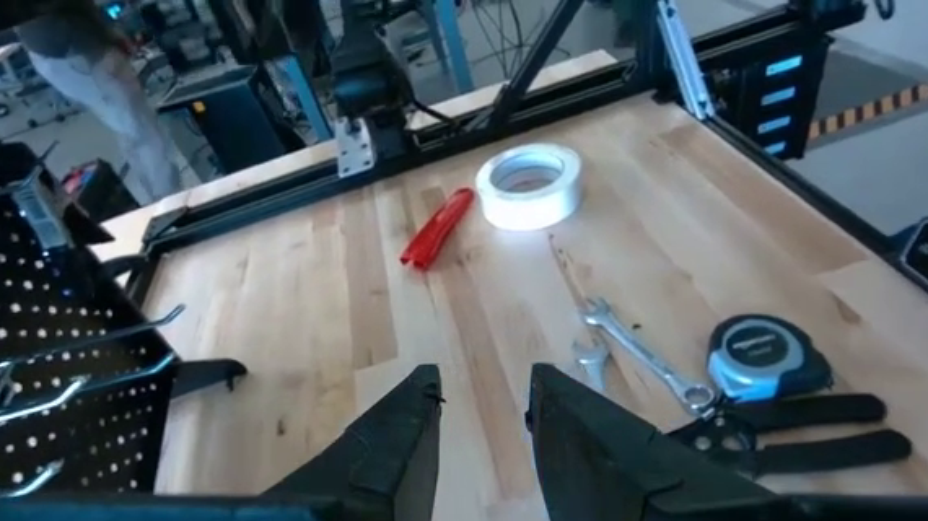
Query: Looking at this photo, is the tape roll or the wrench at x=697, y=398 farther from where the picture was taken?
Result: the tape roll
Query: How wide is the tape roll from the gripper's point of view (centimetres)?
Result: 10.8 cm
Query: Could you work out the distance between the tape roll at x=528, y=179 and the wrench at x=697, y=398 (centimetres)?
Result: 32.4 cm
